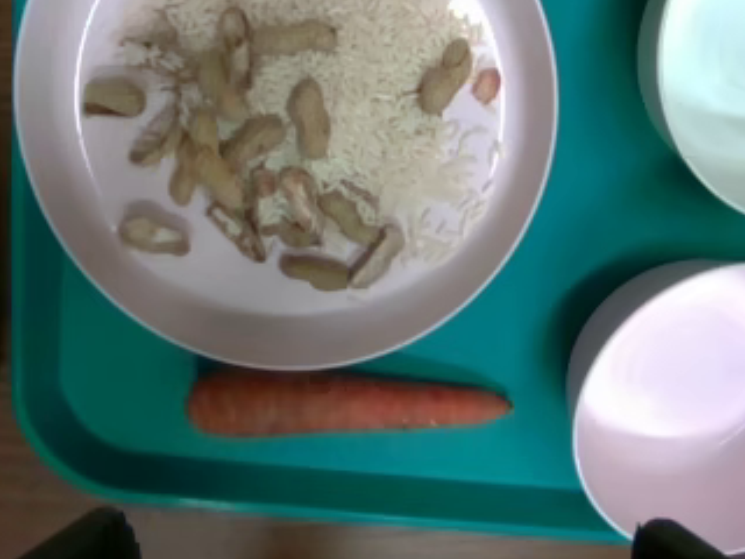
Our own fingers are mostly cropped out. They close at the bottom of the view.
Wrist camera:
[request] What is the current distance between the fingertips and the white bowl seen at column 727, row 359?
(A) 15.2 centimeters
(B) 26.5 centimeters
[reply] B
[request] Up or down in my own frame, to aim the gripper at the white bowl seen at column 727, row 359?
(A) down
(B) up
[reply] A
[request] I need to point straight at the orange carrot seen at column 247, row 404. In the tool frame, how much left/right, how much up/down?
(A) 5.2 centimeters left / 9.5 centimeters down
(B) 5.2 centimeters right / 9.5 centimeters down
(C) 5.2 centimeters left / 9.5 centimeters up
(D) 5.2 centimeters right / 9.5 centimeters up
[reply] A
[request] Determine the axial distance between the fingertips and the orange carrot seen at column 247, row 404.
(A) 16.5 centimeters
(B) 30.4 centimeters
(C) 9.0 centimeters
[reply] A
